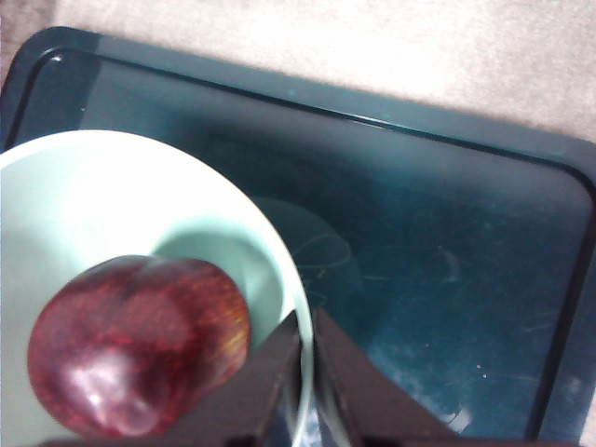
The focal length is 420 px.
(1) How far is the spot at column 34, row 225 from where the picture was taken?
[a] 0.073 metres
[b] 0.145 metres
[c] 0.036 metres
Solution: b
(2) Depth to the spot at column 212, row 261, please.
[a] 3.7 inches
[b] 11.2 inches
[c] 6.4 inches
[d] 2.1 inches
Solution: c
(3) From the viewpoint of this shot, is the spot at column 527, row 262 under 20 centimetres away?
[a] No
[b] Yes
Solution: b
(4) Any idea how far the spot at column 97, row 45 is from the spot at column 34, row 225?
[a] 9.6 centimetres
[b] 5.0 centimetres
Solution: a
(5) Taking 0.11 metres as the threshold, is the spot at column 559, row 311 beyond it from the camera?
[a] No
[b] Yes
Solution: b
